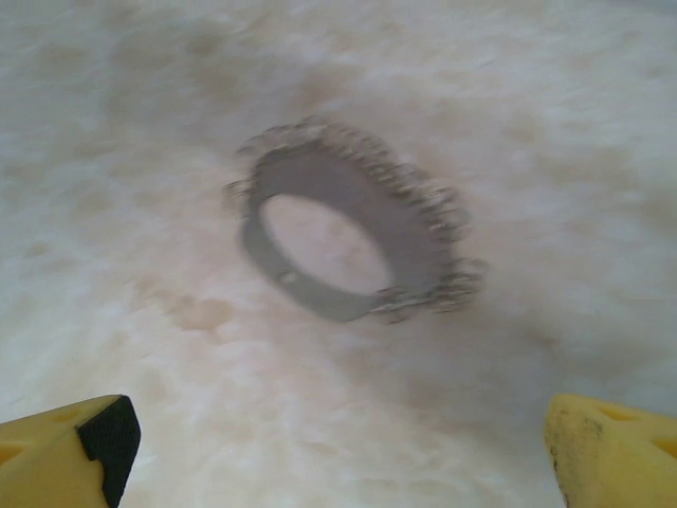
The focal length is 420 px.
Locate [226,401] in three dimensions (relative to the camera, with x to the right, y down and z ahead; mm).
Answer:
(-68, 87, 252)

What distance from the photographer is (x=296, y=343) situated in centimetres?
26.5

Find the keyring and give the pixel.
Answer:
(397, 228)

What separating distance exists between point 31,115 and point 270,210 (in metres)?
0.259

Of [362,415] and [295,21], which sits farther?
[295,21]

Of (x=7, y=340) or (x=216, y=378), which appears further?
(x=7, y=340)

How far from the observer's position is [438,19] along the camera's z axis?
391mm

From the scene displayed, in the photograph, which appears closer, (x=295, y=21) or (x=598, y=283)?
(x=598, y=283)

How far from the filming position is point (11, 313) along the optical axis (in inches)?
11.43

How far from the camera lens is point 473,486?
222 millimetres

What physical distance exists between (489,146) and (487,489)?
23.6cm

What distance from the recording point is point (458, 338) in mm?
258

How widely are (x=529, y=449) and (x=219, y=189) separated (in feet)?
0.890

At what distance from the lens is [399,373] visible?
0.252 metres

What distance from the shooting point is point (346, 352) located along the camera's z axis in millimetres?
260

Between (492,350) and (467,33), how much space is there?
0.293 m

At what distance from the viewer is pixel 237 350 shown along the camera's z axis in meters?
0.266

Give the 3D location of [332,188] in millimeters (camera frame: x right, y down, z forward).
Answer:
(-5, -53, 315)
